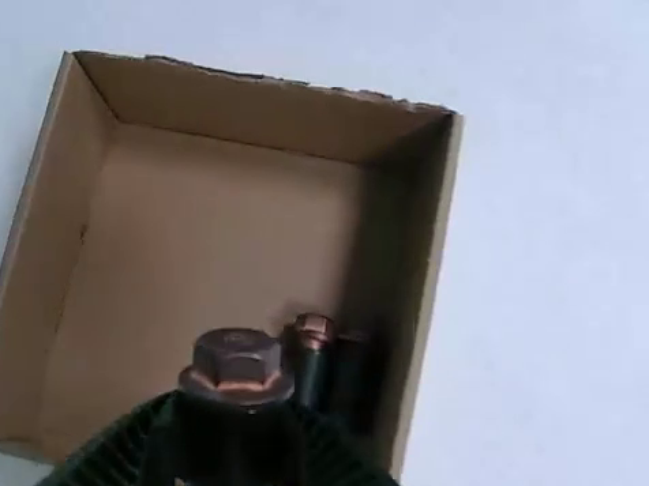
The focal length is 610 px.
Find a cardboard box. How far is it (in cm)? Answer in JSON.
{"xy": [51, 260], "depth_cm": 25.3}
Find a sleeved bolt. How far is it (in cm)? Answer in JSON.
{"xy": [235, 365], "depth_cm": 11.9}
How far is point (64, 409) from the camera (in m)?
0.261
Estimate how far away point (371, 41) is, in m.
0.281
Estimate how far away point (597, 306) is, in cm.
25.0
